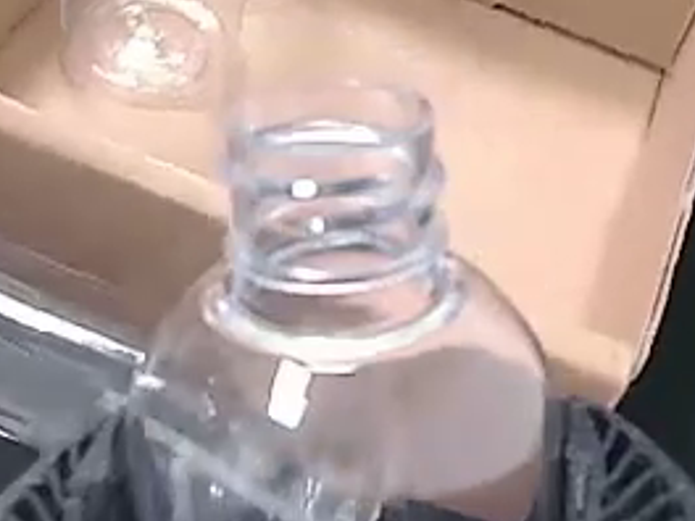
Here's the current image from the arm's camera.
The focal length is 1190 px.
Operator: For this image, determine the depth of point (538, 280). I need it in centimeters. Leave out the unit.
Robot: 26
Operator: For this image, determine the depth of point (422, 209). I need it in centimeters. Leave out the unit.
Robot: 11
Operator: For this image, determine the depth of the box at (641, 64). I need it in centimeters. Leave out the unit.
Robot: 32
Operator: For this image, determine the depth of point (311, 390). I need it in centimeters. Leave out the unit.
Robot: 11
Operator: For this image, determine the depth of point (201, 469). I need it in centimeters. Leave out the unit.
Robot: 11
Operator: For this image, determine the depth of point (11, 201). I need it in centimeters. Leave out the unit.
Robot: 22
